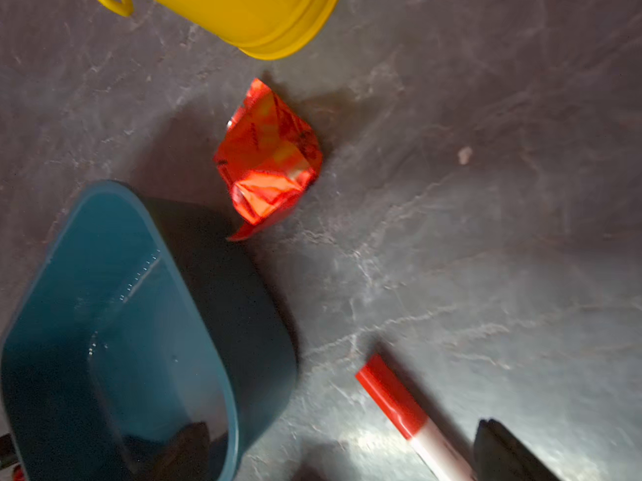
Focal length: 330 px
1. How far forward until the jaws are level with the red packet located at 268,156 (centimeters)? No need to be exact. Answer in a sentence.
The forward offset of the red packet located at 268,156 from the gripper's fingertips along the gripper's pointing direction is 9 cm.
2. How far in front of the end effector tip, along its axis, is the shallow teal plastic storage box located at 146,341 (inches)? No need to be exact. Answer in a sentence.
The along-axis distance from the fingertips to the shallow teal plastic storage box located at 146,341 works out to 6 in.
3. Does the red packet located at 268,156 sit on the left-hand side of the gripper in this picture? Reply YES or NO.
YES
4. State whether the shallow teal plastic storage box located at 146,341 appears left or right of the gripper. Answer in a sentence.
With respect to the fingers, the shallow teal plastic storage box located at 146,341 is located on the left.
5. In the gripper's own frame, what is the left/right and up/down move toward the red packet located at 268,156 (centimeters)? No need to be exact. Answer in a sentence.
The alignment correction needed for the red packet located at 268,156 in the gripper's own frame is 3 cm to the left and 6 cm up.
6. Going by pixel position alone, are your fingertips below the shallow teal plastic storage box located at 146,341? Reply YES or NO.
YES.
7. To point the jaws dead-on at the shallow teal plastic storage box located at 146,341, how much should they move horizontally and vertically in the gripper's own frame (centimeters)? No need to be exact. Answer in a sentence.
Aligning the claw with the shallow teal plastic storage box located at 146,341 in the end effector's frame takes 16 cm to the left and 9 cm down.
